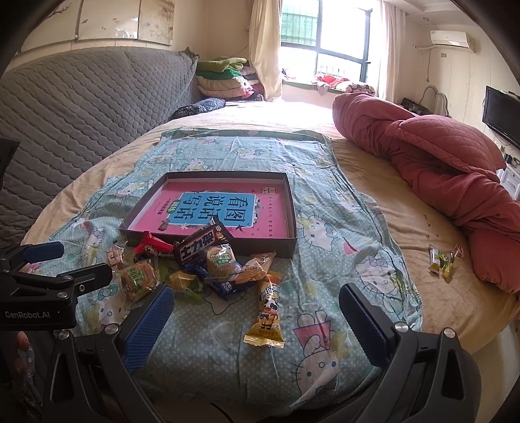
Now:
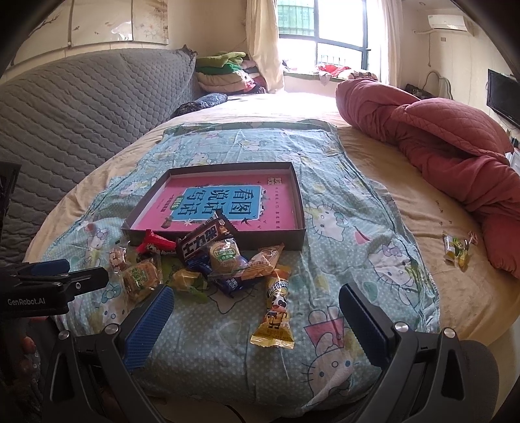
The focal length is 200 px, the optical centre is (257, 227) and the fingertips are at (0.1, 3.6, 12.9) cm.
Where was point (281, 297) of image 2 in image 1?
[273, 300]
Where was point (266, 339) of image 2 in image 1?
[258, 339]
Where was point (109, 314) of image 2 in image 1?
[105, 311]
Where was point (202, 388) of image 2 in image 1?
[196, 386]
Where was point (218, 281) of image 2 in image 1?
[213, 284]
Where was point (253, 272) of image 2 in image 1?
[246, 276]
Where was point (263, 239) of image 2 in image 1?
[256, 246]
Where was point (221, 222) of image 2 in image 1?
[218, 228]
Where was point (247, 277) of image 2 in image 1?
[241, 281]
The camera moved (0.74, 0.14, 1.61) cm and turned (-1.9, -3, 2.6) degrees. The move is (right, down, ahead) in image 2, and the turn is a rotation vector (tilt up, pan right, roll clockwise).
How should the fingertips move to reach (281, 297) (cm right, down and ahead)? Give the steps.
Same point in image 1: (273, 300)
Lens distortion: small
Corrected for the turn = (273, 300) rotated by (1.9, 3, -2.6) degrees = (286, 292)
Disparity in x = 286 − 281 = 5 px, too small to triangulate
Estimated depth ≈ 19.6 cm
Right of the camera ≈ 2.5 cm
Down from the camera ≈ 7.1 cm
Offset = (right, down, depth) − fingertips = (2.5, 7.1, 19.6) − (0.1, 3.6, 12.9) = (2.4, 3.5, 6.7) cm
Between the fingers? no
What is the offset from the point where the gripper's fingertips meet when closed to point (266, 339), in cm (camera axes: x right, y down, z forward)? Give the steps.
Same point in image 1: (258, 339)
Lens distortion: too large to triangulate
Estimated depth ≈ 16.8 cm
Right of the camera ≈ 0.8 cm
Down from the camera ≈ 10.5 cm
Offset = (right, down, depth) − fingertips = (0.8, 10.5, 16.8) − (0.1, 3.6, 12.9) = (0.7, 6.9, 3.9) cm
Between the fingers? no
